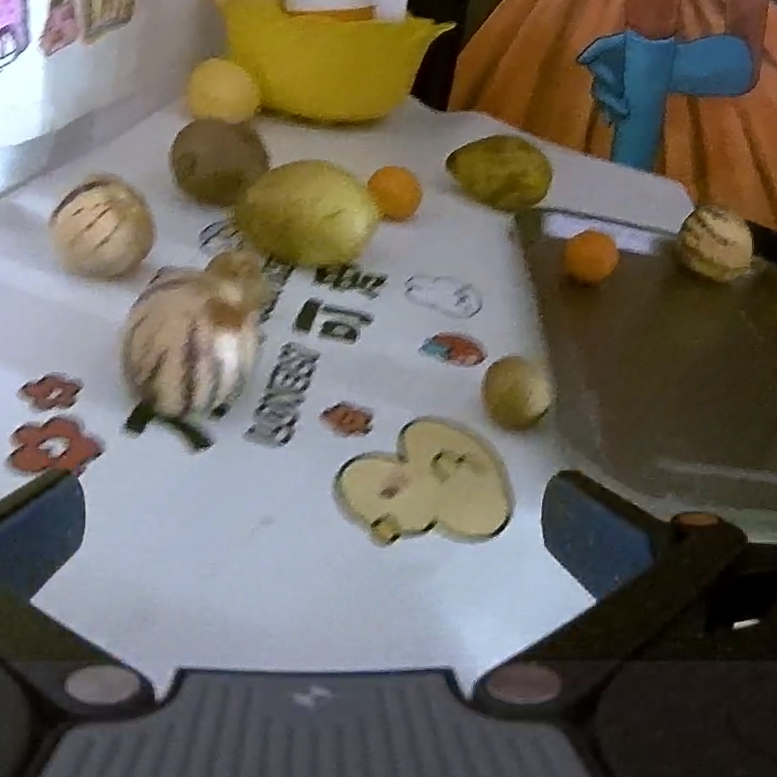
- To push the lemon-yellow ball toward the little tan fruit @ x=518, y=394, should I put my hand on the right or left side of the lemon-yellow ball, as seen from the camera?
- left
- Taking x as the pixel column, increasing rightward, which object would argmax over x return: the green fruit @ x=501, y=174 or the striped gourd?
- the green fruit
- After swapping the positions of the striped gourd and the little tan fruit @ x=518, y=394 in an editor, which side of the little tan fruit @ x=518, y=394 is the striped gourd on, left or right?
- right
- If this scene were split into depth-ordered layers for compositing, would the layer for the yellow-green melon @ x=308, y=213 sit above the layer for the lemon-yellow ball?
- yes
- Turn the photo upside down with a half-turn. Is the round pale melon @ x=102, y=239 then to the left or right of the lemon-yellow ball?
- right
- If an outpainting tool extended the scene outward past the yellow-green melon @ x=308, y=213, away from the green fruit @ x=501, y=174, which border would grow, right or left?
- left
